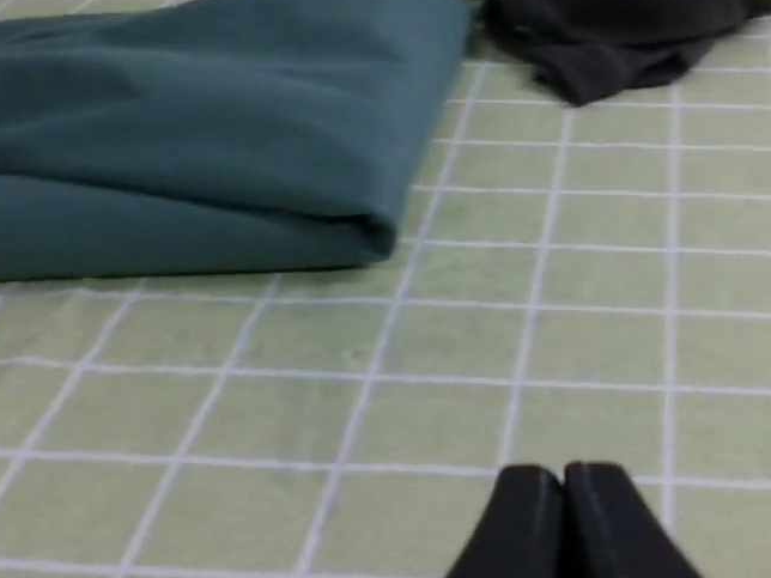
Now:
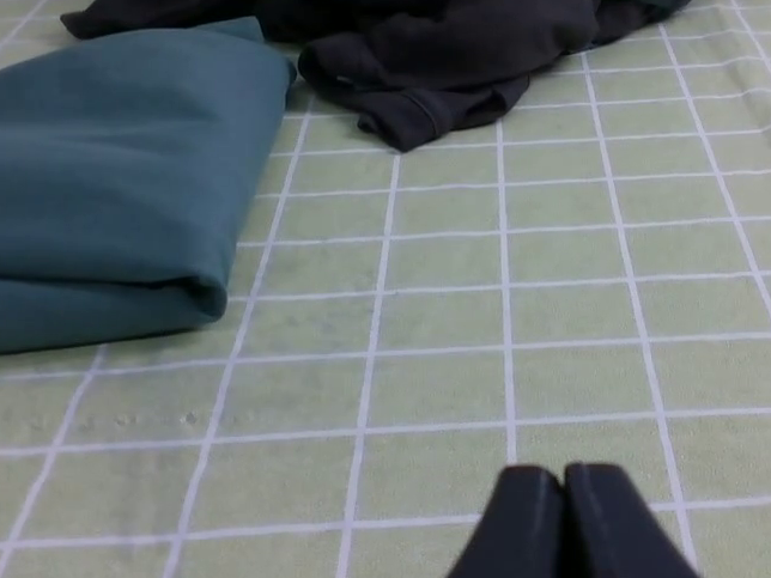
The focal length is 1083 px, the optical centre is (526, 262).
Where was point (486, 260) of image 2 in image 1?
[654, 222]
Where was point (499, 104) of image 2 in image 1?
[678, 65]
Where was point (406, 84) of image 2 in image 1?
[584, 37]
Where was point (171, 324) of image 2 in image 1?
[342, 260]
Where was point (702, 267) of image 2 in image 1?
out of view
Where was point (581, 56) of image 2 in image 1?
[767, 20]
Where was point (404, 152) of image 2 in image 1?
[577, 107]
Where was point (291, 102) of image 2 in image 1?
[470, 49]
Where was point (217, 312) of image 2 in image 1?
[386, 252]
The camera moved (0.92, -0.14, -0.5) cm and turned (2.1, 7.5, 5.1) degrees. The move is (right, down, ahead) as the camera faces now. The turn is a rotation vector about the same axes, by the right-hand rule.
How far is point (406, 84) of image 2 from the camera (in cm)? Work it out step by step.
Match in image 1: (584, 37)
Lens distortion: small
Corrected for the turn = (584, 37) rotated by (-2.1, -7.5, -5.1) degrees = (424, 80)
Shift in x = 424 − 406 = 18 px
Pixels from centre = 424 − 526 = -102 px
Depth = (focal length × move right − pixels from centre × move ahead) ÷ shift = (1083 × 0.92 − (-102) × (-0.5)) ÷ 18 = (996.36 − 51) ÷ 18 = 945.36 ÷ 18 = 52.5 cm
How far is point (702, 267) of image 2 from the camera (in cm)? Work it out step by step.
Match in image 1: out of view, so can't triangulate
Estimated depth ≈ 41.8 cm
